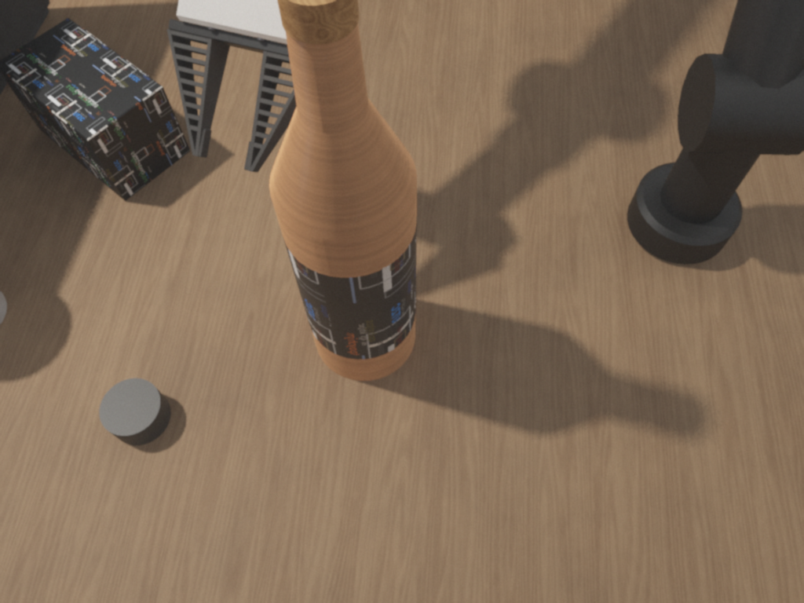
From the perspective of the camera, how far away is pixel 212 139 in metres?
0.602

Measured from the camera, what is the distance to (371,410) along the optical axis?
1.575ft

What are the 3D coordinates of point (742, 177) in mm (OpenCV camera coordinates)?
(238, -87, 468)

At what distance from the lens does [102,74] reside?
535 millimetres

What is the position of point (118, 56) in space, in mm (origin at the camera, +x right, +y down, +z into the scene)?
(-230, -199, 544)

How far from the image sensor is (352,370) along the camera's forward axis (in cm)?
47.6

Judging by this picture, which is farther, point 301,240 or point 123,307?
point 123,307

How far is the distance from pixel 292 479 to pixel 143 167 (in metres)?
0.294

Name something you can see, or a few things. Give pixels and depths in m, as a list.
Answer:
- bottle [345,199]: 0.313 m

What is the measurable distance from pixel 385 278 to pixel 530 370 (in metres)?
0.172

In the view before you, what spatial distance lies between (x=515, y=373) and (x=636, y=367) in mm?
89

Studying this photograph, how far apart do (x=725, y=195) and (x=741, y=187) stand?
0.106 m

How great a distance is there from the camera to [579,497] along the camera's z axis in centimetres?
44.9

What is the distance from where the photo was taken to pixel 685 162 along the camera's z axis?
1.558 feet

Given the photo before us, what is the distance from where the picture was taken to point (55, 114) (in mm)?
516

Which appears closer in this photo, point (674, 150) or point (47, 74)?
point (47, 74)

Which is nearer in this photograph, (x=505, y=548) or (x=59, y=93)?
(x=505, y=548)

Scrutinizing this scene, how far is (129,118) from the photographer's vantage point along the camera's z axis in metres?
0.521
